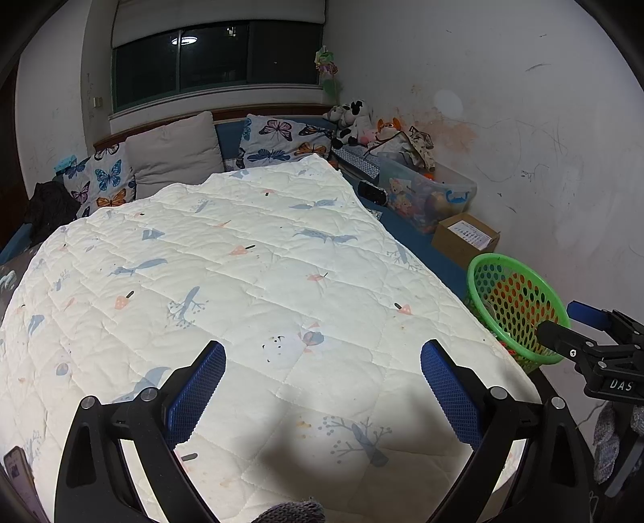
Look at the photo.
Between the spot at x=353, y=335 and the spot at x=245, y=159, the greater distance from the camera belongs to the spot at x=245, y=159.
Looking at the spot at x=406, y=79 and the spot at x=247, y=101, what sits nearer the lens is the spot at x=406, y=79.
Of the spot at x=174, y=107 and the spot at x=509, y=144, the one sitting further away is the spot at x=174, y=107.
